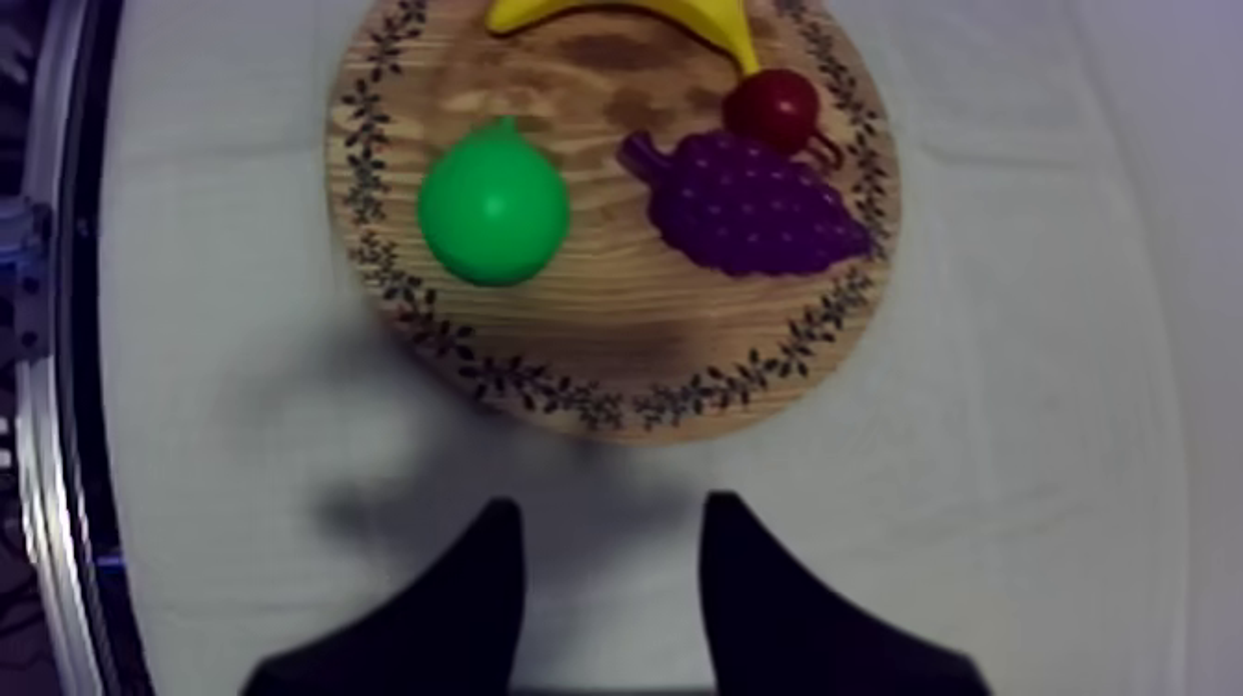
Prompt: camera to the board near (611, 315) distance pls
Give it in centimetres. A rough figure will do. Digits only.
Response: 34

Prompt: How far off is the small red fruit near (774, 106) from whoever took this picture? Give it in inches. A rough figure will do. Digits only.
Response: 13

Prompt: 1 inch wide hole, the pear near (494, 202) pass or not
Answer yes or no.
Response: No

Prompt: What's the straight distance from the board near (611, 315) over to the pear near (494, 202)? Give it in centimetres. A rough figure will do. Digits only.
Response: 9

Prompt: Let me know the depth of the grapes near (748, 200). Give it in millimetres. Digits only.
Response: 310

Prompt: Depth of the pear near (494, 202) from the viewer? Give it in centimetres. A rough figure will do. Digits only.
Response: 27

